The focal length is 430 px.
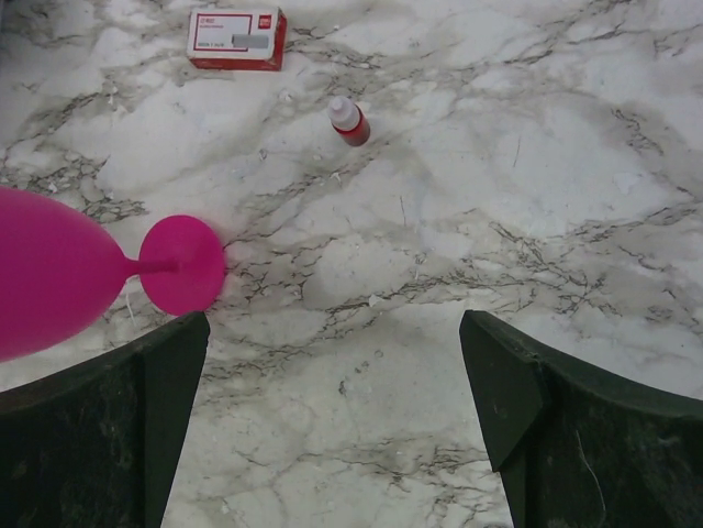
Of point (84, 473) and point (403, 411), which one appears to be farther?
point (403, 411)

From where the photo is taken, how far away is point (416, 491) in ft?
0.966

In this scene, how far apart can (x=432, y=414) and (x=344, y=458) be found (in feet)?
0.230

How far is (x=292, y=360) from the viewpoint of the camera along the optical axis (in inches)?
12.26

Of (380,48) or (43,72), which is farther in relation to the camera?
(43,72)

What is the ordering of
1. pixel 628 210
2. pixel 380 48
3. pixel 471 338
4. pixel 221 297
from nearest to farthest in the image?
pixel 471 338, pixel 628 210, pixel 380 48, pixel 221 297

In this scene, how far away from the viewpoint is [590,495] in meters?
0.074

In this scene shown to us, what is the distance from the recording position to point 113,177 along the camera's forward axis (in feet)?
1.116

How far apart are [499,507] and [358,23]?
0.345 meters

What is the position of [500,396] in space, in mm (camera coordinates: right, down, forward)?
(39, 34, 114)

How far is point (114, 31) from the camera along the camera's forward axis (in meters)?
0.341

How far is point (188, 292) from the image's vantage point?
0.323m

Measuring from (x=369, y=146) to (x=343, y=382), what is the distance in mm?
166

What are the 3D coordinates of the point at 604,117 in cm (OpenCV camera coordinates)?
(16.0, -9.5, 27.3)

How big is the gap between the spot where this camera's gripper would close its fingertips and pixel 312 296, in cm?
16.1

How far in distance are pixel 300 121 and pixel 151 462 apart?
25.6 centimetres

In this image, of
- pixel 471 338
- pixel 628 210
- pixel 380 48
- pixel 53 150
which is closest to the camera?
pixel 471 338

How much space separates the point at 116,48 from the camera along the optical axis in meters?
0.341

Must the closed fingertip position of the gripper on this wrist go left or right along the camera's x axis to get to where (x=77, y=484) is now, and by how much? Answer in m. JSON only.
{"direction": "left", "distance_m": 0.043}

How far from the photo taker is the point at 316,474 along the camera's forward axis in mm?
308

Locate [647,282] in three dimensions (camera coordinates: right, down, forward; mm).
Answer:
(184, 10, 268)

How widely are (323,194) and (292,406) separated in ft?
0.504

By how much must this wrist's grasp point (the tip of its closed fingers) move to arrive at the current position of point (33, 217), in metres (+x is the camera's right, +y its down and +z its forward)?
(-0.125, -0.038, 0.026)

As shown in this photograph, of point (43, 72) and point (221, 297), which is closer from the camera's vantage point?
point (221, 297)

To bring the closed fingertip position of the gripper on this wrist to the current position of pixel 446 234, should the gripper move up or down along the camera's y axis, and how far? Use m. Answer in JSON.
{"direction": "up", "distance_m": 0.039}

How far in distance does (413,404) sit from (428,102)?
0.206 meters

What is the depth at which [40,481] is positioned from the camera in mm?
68
